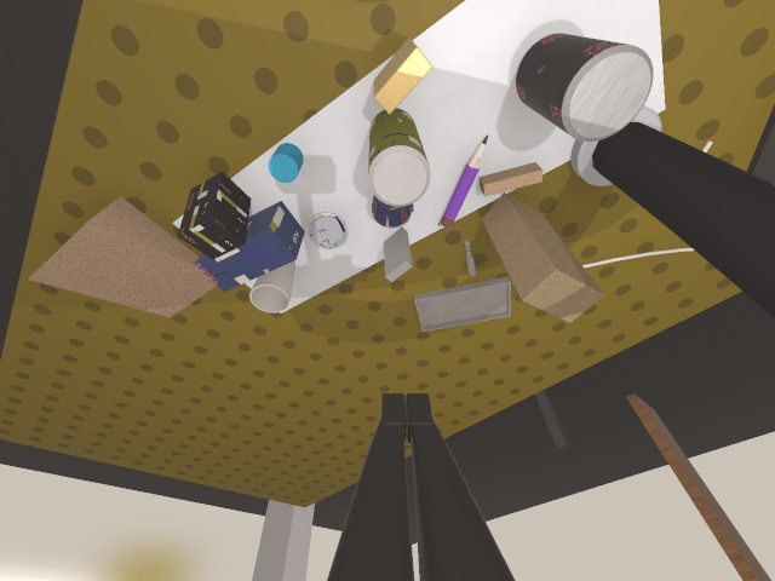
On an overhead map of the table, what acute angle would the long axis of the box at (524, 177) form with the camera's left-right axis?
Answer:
15 deg
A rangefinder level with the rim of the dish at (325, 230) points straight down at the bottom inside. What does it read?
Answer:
7 mm
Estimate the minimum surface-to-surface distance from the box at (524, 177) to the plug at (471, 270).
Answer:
76 mm
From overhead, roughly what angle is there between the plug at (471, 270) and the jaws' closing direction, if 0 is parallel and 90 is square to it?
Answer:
71 deg
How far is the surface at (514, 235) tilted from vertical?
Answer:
0 deg
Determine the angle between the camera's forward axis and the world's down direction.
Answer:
41 deg
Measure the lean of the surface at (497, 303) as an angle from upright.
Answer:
90 deg
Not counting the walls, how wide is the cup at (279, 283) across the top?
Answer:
46 mm
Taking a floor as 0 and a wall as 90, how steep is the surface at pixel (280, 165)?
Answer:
0 deg
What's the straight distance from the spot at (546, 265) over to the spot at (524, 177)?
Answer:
133 mm
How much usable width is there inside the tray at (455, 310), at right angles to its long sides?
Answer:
73 mm
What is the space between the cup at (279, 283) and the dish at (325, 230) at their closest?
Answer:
46 mm
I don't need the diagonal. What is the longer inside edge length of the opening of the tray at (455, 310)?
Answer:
147 mm
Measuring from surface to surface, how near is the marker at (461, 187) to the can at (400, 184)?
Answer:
68 mm
